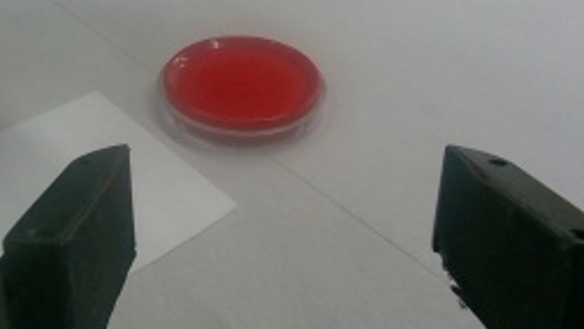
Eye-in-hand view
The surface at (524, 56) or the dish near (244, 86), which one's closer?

dish near (244, 86)

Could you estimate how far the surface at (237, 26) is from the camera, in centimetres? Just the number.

30.7

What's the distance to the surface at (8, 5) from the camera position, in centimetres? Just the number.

30.2

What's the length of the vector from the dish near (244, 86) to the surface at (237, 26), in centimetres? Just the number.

8.6

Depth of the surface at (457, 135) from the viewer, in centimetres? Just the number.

24.6

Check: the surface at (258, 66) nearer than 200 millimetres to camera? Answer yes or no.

no

